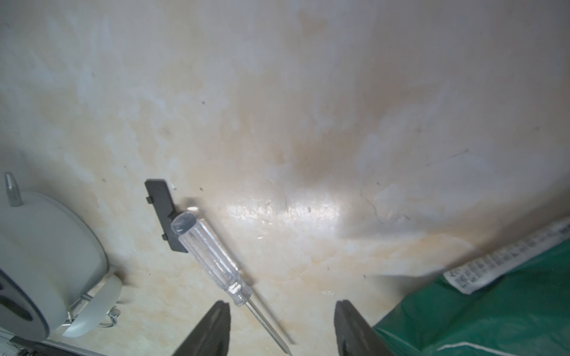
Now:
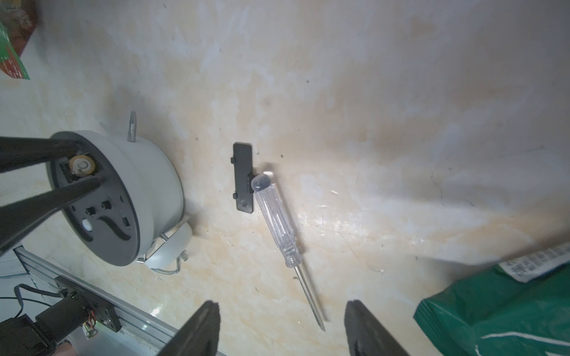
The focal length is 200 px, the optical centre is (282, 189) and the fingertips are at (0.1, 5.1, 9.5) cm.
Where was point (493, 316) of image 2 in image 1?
[442, 337]
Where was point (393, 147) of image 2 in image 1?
[315, 167]
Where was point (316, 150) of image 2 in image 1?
[235, 179]
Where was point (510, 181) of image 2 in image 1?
[440, 190]
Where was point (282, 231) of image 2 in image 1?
[224, 268]
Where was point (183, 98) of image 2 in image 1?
[71, 135]
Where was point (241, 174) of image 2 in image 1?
[163, 214]
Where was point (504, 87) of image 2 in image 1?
[416, 88]
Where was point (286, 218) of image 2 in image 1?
[225, 253]
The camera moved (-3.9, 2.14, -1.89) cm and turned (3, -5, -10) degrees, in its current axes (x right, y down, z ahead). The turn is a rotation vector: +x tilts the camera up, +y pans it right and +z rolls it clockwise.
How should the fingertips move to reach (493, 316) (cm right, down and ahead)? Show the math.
Match in image 1: (442, 337)
Lens distortion: small
Without the rotation = (442, 337) rotated by (-3, 5, 10) degrees = (448, 397)
Shift in y = 397 − 316 = 81 px
Pixels from centre = 397 − 189 = 208 px
Depth = (focal length × move down − pixels from centre × move ahead) / shift = (200 × 2.14 − 208 × (-1.89)) / 81 = (428 − (-393.12)) / 81 = 821.12 / 81 = 10.1 cm
Right of the camera ≈ 10.8 cm
Down from the camera ≈ 6.0 cm
From the fingertips = (right, down, depth) − fingertips = (10.8, 6.0, 10.1) − (0.1, 5.1, 9.5) = (10.7, 0.9, 0.6) cm
Between the fingers? no
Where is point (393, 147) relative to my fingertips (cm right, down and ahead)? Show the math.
Match in image 1: (315, 167)
Lens distortion: small
Without the rotation = (315, 167) rotated by (-3, 5, 10) degrees = (335, 185)
Shift in x = 335 − 393 = -58 px
Pixels from centre = 335 − 282 = 53 px
Depth = (focal length × move right − pixels from centre × move ahead) / shift = (200 × (-3.9) − 53 × (-1.89)) / (-58) = (-780 − (-100.17)) / (-58) = -679.83 / (-58) = 11.7 cm
Right of the camera ≈ 6.5 cm
Down from the camera ≈ -2.3 cm
From the fingertips = (right, down, depth) − fingertips = (6.5, -2.3, 11.7) − (0.1, 5.1, 9.5) = (6.4, -7.4, 2.2) cm
Between the fingers? no
